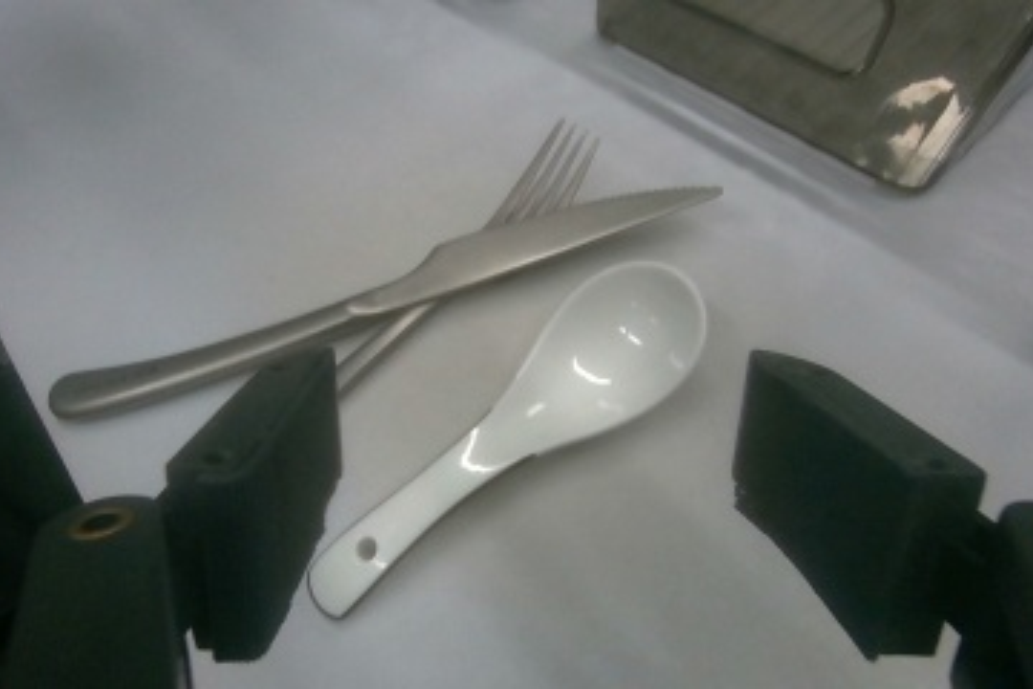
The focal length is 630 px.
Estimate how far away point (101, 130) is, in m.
0.281
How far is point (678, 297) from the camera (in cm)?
17.8
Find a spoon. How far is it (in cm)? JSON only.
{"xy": [615, 351], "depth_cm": 18.1}
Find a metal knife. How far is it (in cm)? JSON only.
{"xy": [474, 256], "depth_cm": 20.9}
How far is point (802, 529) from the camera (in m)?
0.082
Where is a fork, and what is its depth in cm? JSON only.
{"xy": [543, 193], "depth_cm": 23.2}
